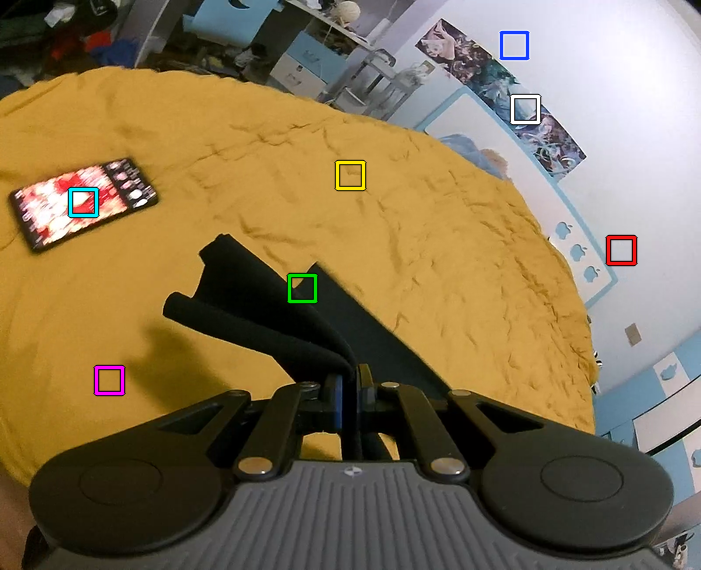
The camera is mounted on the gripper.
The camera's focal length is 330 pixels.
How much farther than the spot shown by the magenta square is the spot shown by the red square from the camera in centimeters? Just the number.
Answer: 141
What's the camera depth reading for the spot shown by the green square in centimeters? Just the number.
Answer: 37
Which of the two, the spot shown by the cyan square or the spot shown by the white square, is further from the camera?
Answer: spot shown by the white square
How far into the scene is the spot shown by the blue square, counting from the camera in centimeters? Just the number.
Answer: 141
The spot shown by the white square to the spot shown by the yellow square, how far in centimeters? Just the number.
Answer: 167
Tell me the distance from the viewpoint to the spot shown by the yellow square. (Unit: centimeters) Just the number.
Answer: 62
